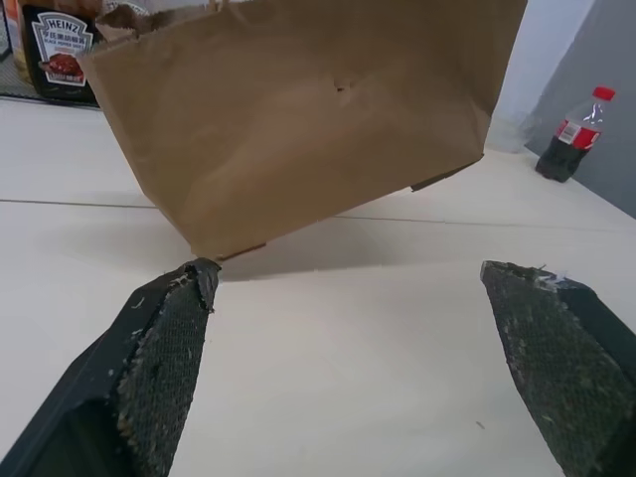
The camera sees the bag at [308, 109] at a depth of 22.5 centimetres.
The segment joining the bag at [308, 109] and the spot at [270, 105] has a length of 2.2 centimetres.
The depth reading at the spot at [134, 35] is 19.1 centimetres.
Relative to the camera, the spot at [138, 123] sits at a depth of 20.9 centimetres.
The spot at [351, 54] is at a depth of 21.6 centimetres.
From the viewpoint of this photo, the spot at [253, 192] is 24.1 centimetres away.
